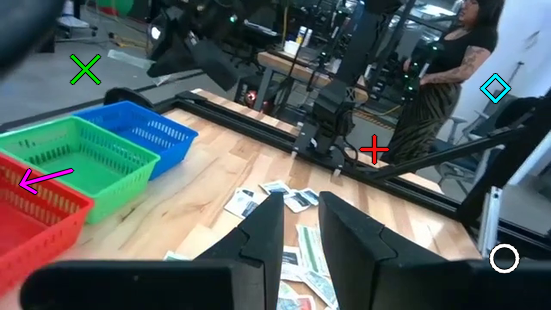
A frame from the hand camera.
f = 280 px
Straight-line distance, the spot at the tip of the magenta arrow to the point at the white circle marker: 34 in.
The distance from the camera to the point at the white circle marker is 24 in.
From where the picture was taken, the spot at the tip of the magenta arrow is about 12 in away.
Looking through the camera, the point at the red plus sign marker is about 119 in away.
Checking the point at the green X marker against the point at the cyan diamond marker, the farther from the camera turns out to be the point at the cyan diamond marker.
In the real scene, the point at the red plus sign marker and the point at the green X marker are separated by 123 in, point to point.
